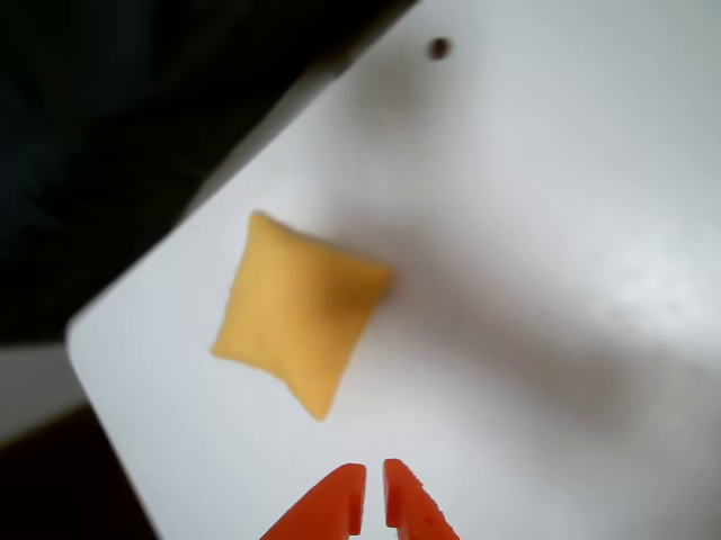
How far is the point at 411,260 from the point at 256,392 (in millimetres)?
124

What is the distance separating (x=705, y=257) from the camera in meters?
0.147

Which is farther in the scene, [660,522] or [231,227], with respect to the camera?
[231,227]

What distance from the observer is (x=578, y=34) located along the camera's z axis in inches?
6.05

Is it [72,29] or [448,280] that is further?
[72,29]

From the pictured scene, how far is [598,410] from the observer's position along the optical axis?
0.167 metres

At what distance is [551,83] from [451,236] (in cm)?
7.3

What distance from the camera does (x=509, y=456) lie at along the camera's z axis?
0.603 ft

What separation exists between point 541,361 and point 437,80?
0.441 ft

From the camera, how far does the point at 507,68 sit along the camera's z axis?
6.51 inches

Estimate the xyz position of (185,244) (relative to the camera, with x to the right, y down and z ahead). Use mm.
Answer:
(-107, -19, 243)

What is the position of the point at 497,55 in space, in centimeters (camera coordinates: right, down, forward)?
(5.9, -9.3, 16.6)

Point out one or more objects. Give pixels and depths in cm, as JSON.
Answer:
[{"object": "small square golden-yellow cloth beanbag", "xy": [301, 311], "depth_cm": 20.3}]

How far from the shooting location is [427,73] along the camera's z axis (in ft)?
0.585

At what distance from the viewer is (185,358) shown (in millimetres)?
253

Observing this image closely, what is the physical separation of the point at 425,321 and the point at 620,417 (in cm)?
9.0

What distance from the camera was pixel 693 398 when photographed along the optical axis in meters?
0.154
